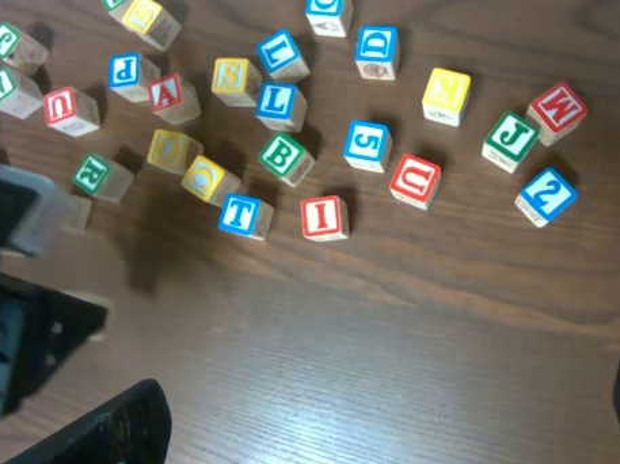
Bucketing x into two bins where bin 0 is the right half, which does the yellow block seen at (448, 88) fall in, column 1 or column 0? column 0
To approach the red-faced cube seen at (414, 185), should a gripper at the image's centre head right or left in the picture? right
